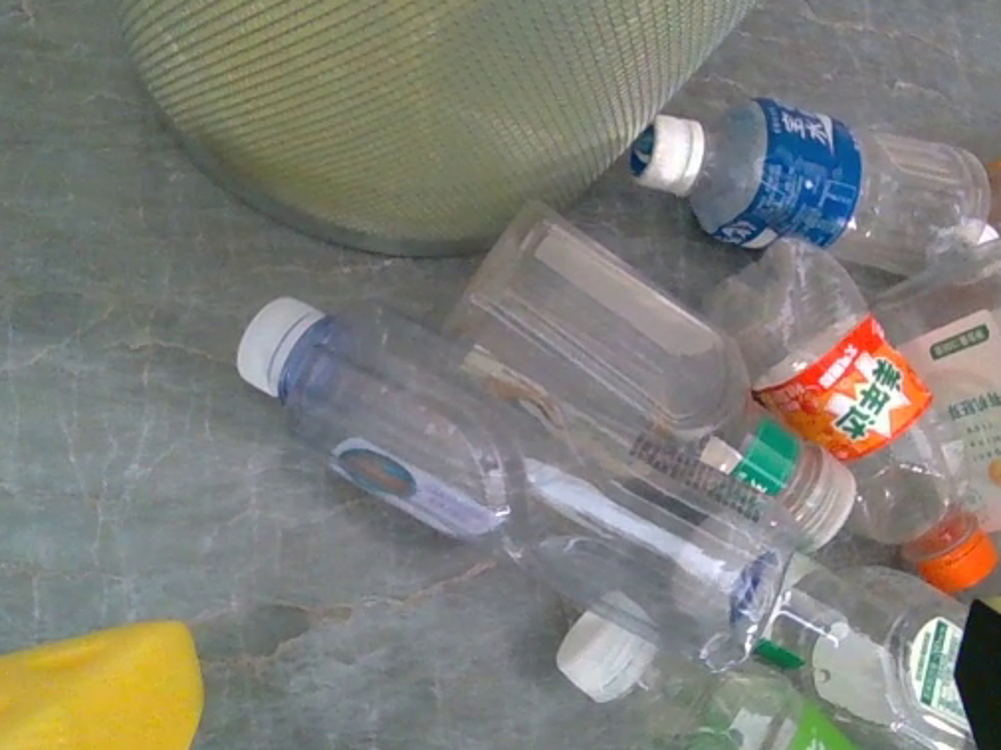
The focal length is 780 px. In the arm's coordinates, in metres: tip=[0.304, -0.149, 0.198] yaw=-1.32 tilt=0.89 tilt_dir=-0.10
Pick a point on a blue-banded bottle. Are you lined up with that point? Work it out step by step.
Blue-banded bottle: pixel (803, 175)
Where the gripper would land if lowered straight down: (361, 651)
Error right in the picture ≈ 0.152 m
Error up in the picture ≈ 0.180 m
Picture right, in the arm's axes = (cos(yaw), sin(yaw)) = (cos(-1.32), sin(-1.32)) = (0.248, -0.969)
Picture up, in the arm's axes = (-sin(yaw), cos(yaw)) = (0.969, 0.248)
Move = error right · picture right + error up · picture up = 0.152 · (0.248, -0.969) + 0.180 · (0.969, 0.248) = (0.212, -0.103) m
New position = tip + move = (0.304, -0.149) + (0.212, -0.103) = (0.516, -0.252) m
Distance to move = √(0.212² + (-0.103)²) = 0.236 m
Lined up (within 0.02 m)? 0.236 ≥ 0.02, so no
